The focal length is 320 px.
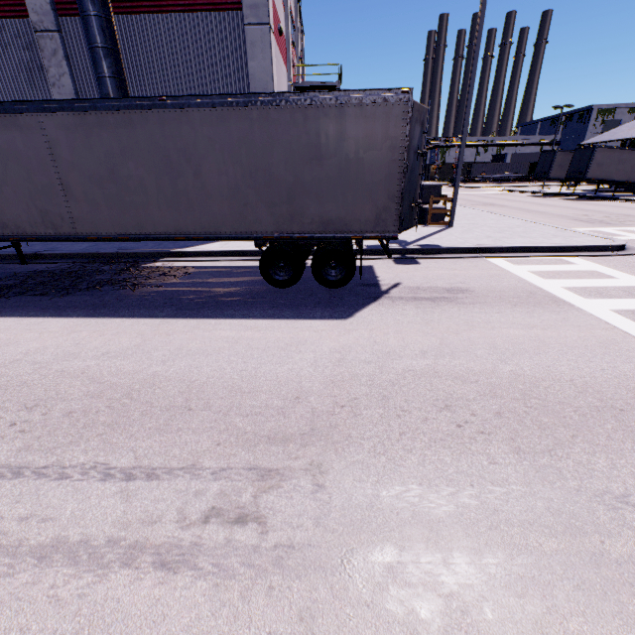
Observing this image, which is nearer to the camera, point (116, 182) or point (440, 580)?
point (440, 580)

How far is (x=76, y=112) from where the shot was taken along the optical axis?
258 inches

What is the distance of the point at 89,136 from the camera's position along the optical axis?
671cm

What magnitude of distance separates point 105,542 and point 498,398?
4.16m

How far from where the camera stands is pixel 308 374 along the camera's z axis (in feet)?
14.5

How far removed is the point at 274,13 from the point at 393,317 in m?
16.1

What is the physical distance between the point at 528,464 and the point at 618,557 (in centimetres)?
81

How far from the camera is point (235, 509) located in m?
2.64

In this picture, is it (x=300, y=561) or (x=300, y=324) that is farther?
(x=300, y=324)

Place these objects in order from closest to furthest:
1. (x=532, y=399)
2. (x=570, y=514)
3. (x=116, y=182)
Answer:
(x=570, y=514) → (x=532, y=399) → (x=116, y=182)

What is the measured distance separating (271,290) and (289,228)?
1522 mm

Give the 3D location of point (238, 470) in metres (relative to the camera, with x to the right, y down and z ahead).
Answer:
(-0.74, 1.44, 2.99)

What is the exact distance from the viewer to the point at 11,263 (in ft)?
35.0

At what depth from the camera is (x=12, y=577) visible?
2.21m

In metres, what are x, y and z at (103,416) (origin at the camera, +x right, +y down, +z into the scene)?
(-2.50, 1.15, 3.71)

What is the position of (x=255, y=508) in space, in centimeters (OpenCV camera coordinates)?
(-52, 159, 264)

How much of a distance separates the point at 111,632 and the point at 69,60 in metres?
18.1

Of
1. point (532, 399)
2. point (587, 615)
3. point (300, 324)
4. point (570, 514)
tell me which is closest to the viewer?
point (587, 615)

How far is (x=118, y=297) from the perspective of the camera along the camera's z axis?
7.47 m

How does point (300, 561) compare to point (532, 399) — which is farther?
point (532, 399)

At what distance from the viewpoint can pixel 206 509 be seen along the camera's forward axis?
264 cm

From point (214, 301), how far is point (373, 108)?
512cm

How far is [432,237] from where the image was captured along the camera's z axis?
40.2ft
